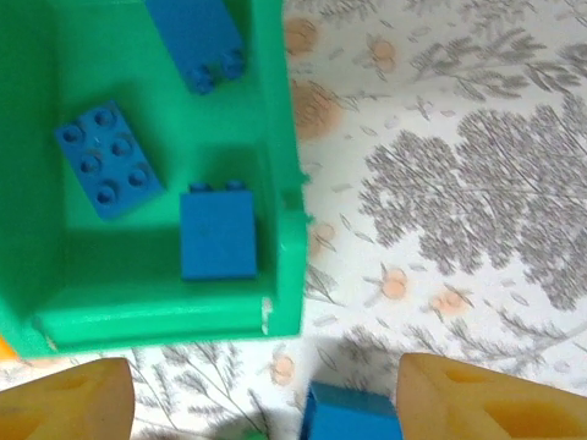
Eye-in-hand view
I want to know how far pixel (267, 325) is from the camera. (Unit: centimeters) approximately 20.0 centimeters
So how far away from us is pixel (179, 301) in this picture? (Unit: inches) approximately 7.5 inches
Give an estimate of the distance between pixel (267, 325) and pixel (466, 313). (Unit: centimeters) approximately 10.7 centimeters
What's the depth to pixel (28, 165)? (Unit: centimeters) approximately 19.2 centimeters
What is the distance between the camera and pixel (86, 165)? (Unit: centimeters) approximately 21.0 centimeters
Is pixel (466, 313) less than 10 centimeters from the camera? nope
